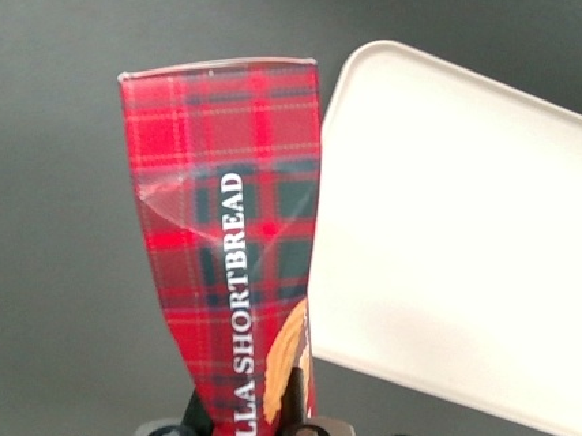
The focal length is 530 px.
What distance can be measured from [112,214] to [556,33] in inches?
15.70

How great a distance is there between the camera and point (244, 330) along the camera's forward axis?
0.356 feet

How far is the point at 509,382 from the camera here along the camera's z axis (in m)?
0.475

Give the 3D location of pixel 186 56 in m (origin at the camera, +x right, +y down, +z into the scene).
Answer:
(-0.085, -0.130, 0.426)

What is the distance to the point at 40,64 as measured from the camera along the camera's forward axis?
0.420 meters

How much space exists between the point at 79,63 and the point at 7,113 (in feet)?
0.235

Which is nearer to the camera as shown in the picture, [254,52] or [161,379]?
[254,52]

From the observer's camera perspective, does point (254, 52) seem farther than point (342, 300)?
No

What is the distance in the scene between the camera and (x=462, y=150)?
1.465 feet

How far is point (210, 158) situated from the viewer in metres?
0.105

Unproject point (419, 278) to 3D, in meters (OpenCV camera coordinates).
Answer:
(0.111, 0.052, 0.458)

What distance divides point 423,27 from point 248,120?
373 mm

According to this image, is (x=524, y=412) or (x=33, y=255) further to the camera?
(x=524, y=412)

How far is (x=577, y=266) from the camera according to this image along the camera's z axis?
465 millimetres

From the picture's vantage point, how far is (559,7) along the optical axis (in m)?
0.437

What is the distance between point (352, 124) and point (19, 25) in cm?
27.8

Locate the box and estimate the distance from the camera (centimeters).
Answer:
[235, 213], 10.6 centimeters

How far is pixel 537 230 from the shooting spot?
1.505 ft
